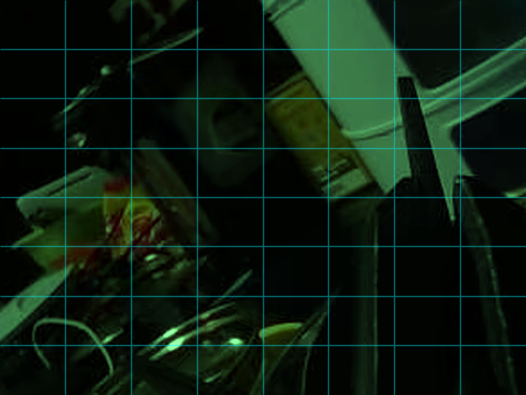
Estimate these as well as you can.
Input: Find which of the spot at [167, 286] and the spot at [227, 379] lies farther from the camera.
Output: The spot at [167, 286]
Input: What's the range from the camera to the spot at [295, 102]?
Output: 80.4cm
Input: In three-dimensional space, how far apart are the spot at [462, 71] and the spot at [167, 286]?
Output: 49.6cm
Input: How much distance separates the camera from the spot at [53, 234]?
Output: 146.4cm
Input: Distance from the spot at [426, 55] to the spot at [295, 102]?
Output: 38.2cm
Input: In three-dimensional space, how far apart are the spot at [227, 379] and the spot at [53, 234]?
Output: 112.3cm
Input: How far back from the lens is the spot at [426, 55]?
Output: 42.8cm
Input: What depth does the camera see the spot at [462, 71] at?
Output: 41.6cm
